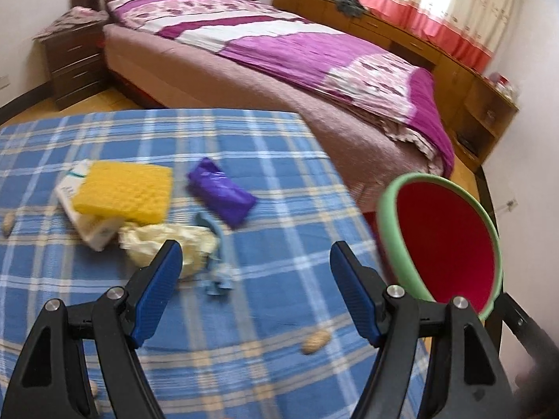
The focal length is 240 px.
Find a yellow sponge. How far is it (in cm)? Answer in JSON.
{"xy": [133, 191], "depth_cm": 17.5}
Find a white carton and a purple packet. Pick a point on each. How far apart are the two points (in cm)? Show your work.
White carton: pixel (95, 231), depth: about 16.0 cm
Purple packet: pixel (218, 191), depth: about 23.2 cm
Difference in the image plane: about 9.7 cm
Depth difference = 23.2 - 16.0 = 7.2 cm
Distance = sqrt(difference in the image plane^2 + depth difference^2) = sqrt(9.7^2 + 7.2^2) = 12.1 cm
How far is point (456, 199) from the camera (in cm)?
30.4
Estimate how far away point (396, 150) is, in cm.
59.5
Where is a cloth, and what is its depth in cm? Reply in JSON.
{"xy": [390, 93], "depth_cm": 69.1}
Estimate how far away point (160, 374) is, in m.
0.12
